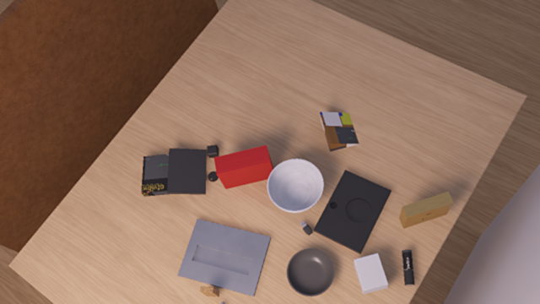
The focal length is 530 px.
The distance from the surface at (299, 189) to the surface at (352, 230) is 13.9 centimetres.
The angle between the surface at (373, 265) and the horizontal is 0°.
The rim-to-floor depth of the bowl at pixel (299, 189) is 5.5 centimetres.
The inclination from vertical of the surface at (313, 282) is 88°.
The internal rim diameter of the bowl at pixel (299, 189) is 10.7 centimetres.
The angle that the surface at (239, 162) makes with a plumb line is 90°.
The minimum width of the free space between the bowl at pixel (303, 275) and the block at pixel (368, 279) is 3.9 centimetres.
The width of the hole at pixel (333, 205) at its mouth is 1.5 centimetres.
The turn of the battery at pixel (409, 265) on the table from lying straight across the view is 89°.
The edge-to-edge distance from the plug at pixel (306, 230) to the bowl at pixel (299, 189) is 2.2 centimetres.
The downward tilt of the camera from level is 64°.
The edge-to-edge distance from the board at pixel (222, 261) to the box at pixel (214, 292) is 0.9 centimetres.
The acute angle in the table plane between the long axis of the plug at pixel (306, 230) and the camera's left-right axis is 54°.
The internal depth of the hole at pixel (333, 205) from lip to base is 0.8 centimetres.
